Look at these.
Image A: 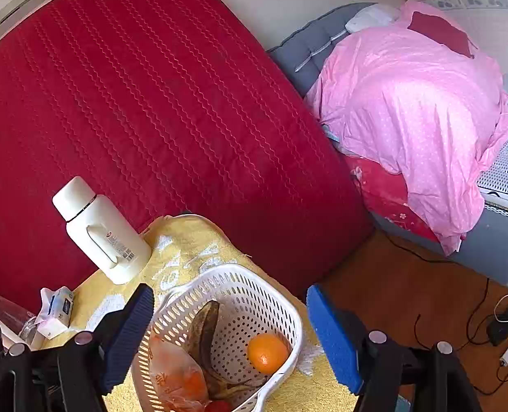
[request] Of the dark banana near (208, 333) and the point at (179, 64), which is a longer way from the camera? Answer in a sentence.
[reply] Of the dark banana near (208, 333) and the point at (179, 64), the camera is farther from the point at (179, 64).
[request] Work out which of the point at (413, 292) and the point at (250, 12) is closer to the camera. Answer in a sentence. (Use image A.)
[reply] Out of the point at (413, 292) and the point at (250, 12), closest to the camera is the point at (413, 292).
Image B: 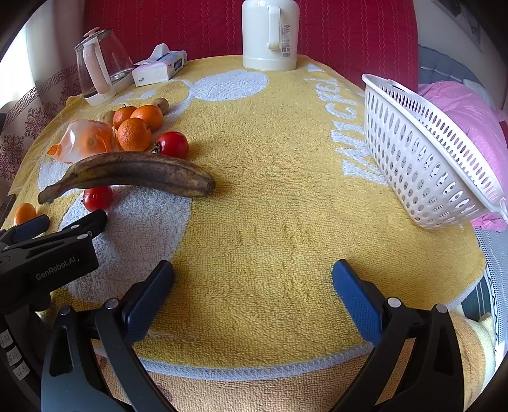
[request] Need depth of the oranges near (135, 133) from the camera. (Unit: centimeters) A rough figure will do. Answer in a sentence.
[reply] The camera's distance to the oranges near (135, 133) comes out to 16 centimeters.
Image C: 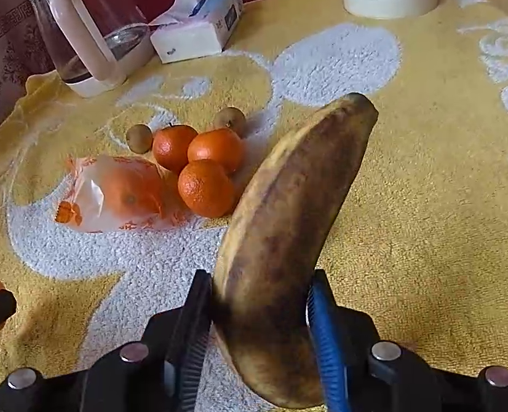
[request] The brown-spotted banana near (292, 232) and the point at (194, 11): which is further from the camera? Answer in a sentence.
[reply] Between the brown-spotted banana near (292, 232) and the point at (194, 11), the one lying at greater depth is the point at (194, 11).
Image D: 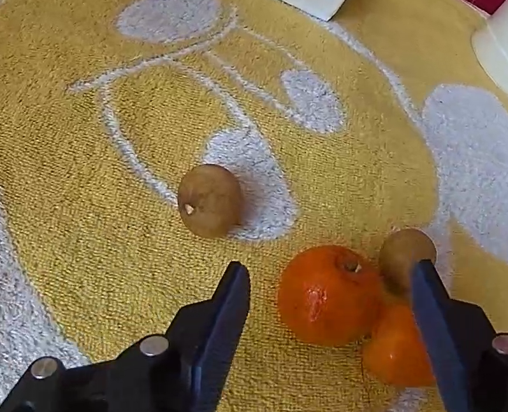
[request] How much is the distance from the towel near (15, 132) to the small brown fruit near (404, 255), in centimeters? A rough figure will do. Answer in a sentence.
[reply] The straight-line distance between the towel near (15, 132) and the small brown fruit near (404, 255) is 18 centimeters.
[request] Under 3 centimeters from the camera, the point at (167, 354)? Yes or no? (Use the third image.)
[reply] no
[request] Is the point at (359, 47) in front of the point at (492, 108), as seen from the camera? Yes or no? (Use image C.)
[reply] no
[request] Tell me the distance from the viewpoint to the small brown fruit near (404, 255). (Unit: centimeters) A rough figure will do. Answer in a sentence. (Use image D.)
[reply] Looking through the camera, the small brown fruit near (404, 255) is about 16 centimeters away.
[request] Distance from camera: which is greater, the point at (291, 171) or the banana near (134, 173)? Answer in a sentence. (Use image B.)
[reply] From the camera's viewpoint, the farther of the point at (291, 171) and the banana near (134, 173) is the point at (291, 171).
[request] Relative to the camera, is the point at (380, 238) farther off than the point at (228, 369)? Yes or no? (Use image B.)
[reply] yes
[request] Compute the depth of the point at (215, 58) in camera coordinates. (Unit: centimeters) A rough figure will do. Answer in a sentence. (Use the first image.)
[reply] As far as I can tell, the point at (215, 58) is 92 centimeters from the camera.
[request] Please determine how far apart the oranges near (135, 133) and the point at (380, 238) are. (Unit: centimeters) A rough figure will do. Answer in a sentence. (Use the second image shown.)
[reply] A straight line from the oranges near (135, 133) to the point at (380, 238) would be 23 centimeters long.
